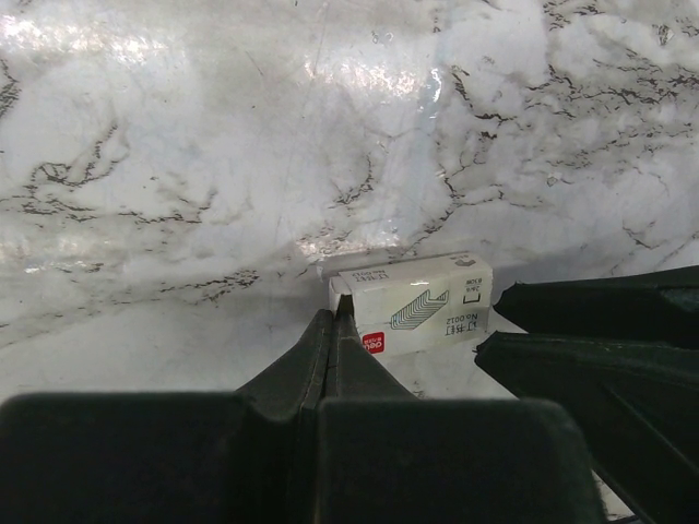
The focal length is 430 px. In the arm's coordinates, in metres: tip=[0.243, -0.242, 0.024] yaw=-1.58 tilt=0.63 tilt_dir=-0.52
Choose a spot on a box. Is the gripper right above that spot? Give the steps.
Box: at (428, 302)
Spot straight below the gripper: (325, 308)
Offset right in the picture ≈ 0.033 m
Offset up in the picture ≈ 0.005 m
Picture right, in the arm's axes = (cos(yaw), sin(yaw)) = (cos(-1.58), sin(-1.58)) = (-0.009, -1.000)
Picture up, in the arm's axes = (-sin(yaw), cos(yaw)) = (1.000, -0.009)
Move = offset right × picture right + offset up × picture up = 0.033 × (-0.009, -1.000) + 0.005 × (1.000, -0.009) = (0.005, -0.033) m
Goal = tip + move = (0.243, -0.242) + (0.005, -0.033) = (0.248, -0.275) m
Length of the move = √(0.005² + (-0.033)²) = 0.033 m
Lined up (within 0.02 m)? 0.033 ≥ 0.02, so no
